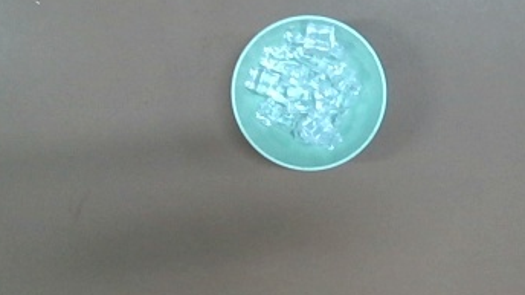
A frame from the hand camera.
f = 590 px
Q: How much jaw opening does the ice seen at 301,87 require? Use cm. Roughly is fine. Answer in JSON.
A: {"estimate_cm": 9}
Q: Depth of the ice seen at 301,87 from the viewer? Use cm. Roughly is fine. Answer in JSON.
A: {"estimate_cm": 54}
